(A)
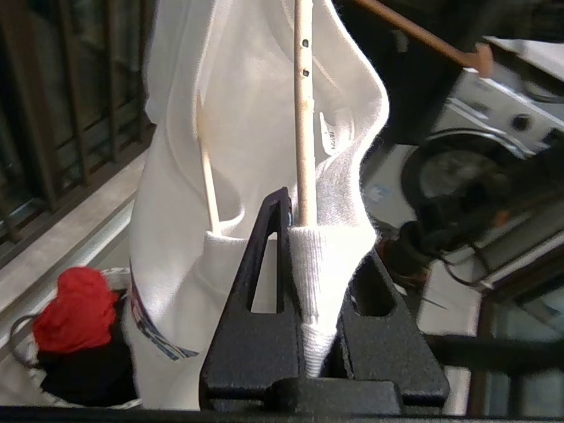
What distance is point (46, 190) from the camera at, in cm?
About 97.2 cm from the camera.
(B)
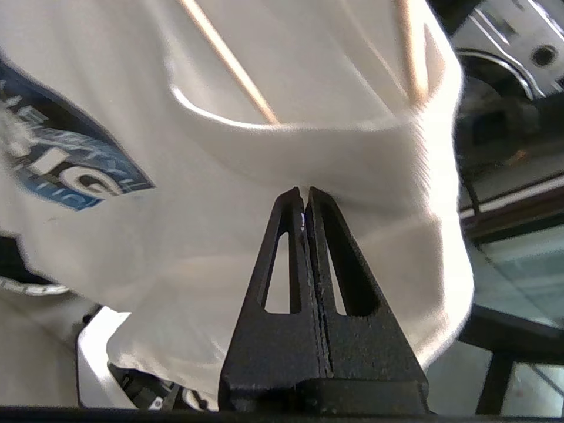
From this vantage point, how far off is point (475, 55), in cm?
Somewhere near 107.0 cm.
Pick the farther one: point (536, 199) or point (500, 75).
Point (536, 199) is the more distant one.
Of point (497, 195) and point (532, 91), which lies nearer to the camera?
Closer: point (532, 91)
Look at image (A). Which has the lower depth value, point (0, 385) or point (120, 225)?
Point (0, 385) is nearer the lens.
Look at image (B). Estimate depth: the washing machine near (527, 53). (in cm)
The depth is 101.0 cm.
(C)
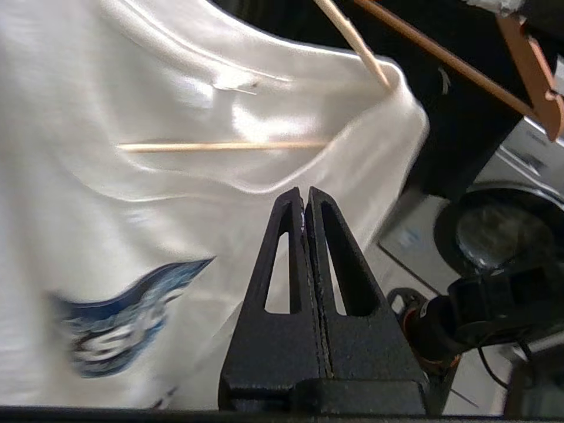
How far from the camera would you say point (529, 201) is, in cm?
Around 109.0 cm.
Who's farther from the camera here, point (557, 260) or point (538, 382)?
I'd go with point (538, 382).
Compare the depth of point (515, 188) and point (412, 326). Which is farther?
Point (515, 188) is further.
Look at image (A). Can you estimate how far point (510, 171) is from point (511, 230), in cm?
Best guess: 111.1 cm.
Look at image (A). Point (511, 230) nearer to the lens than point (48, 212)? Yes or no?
no
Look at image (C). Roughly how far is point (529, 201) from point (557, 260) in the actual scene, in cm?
~79.6 cm
